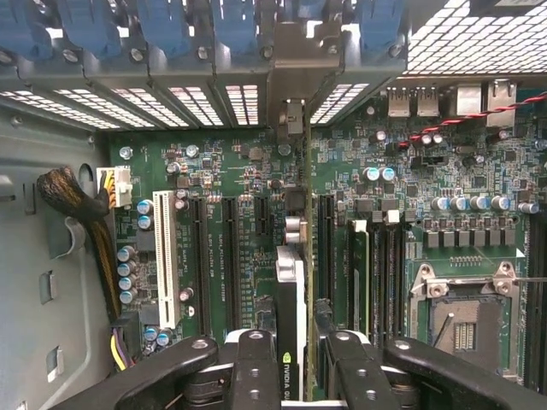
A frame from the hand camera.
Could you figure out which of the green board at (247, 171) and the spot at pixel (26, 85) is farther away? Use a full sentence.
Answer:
Between the spot at pixel (26, 85) and the green board at (247, 171), the one that lies farther from the camera is the green board at (247, 171).
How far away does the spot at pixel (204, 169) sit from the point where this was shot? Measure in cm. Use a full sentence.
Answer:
The depth at the spot at pixel (204, 169) is 21.5 cm.
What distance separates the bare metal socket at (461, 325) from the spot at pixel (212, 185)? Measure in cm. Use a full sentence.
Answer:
The vector from the bare metal socket at (461, 325) to the spot at pixel (212, 185) has a length of 19.2 cm.
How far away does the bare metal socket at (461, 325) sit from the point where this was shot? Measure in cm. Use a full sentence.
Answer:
Seen from the camera, the bare metal socket at (461, 325) lies at a depth of 22.7 cm.
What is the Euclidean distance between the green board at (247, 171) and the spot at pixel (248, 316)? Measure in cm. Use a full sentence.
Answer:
The direct distance between the green board at (247, 171) and the spot at pixel (248, 316) works out to 9.5 cm.
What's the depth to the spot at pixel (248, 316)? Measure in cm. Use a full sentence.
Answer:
From where the picture was taken, the spot at pixel (248, 316) is about 22.2 cm away.
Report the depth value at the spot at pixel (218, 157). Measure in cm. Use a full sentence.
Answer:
From the look of it, the spot at pixel (218, 157) is 21.4 cm from the camera.
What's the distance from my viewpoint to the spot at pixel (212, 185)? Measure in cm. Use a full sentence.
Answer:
Measured from the camera, the spot at pixel (212, 185) is 21.6 cm away.
